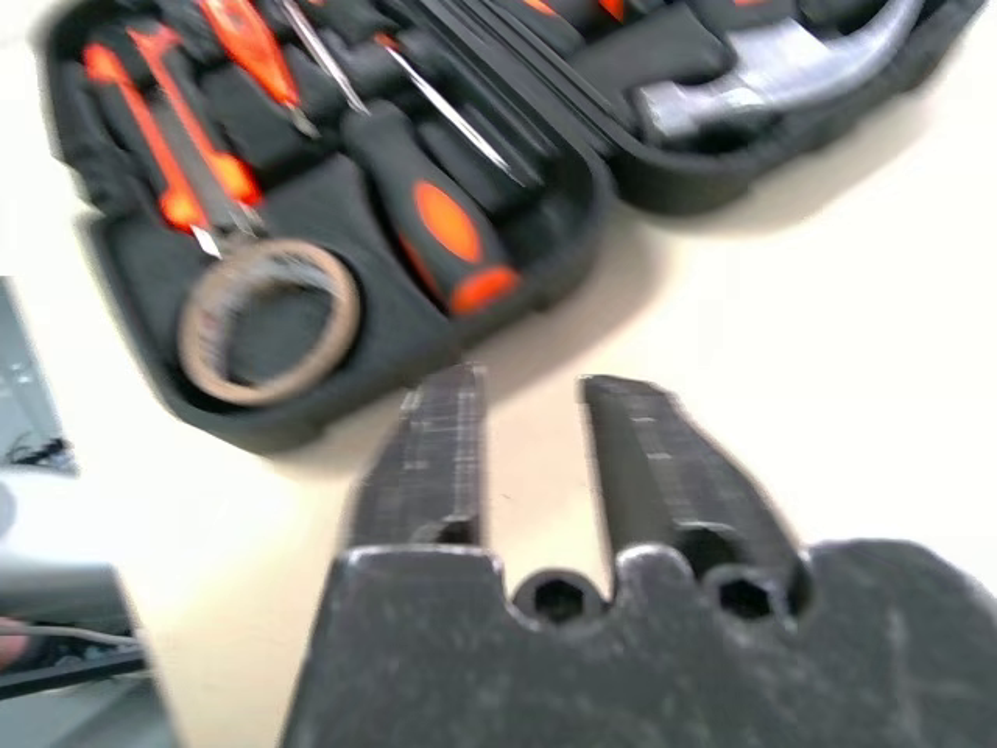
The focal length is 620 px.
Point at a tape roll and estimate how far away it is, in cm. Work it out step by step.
Position in the image: (271, 265)
Edge pixels: (182, 368), (352, 279)
Span in the image = √((352 − 182)² + (368 − 279)²) = 192 px
Physical span ≈ 5.2 cm
Depth = focal length × physical span ÷ span in the image = 620 × 5.2 ÷ 192 = 16.8 cm
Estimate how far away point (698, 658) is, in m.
0.049
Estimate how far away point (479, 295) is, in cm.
16.8
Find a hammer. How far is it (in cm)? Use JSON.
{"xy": [787, 69], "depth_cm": 19.1}
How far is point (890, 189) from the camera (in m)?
0.183
